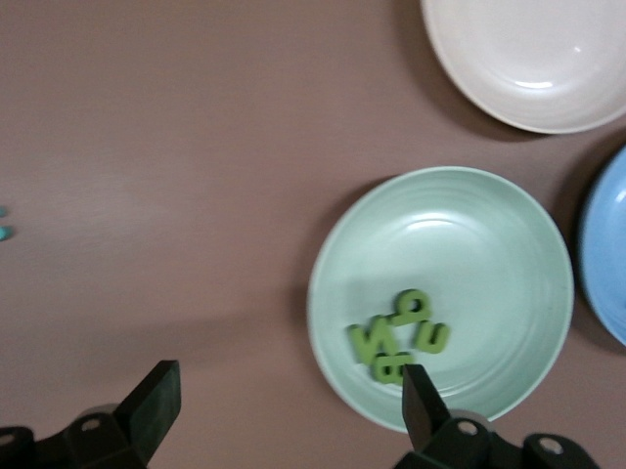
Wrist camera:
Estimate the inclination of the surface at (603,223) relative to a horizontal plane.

24°.

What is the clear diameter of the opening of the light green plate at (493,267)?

18.6 cm.

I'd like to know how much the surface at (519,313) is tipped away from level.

27°.

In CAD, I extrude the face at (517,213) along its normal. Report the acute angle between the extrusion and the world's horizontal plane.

49°.

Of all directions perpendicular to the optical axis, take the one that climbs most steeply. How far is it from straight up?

82°.

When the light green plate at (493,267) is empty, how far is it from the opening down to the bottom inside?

2.4 cm.

